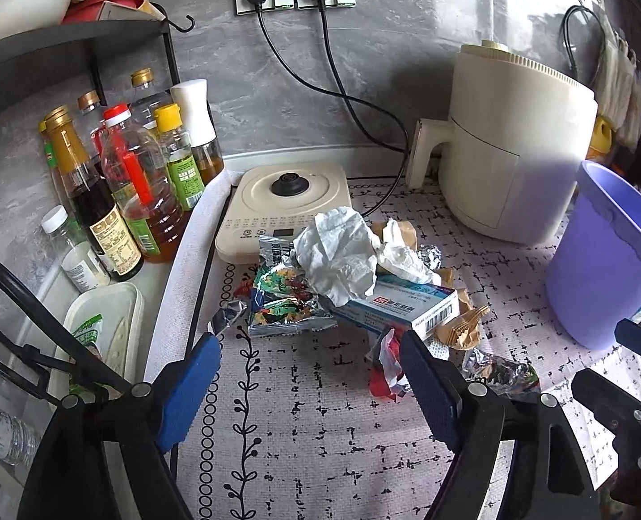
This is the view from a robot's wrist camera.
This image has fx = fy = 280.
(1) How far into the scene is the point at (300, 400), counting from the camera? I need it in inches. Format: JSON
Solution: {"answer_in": 8.3}
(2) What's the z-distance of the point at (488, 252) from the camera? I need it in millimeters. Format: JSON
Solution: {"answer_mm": 327}
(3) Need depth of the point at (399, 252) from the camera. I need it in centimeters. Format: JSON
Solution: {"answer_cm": 22.2}
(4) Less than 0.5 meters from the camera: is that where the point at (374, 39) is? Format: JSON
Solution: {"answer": true}
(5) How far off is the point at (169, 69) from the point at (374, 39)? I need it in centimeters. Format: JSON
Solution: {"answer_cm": 32.4}
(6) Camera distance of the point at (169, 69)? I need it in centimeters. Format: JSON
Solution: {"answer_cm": 30.3}
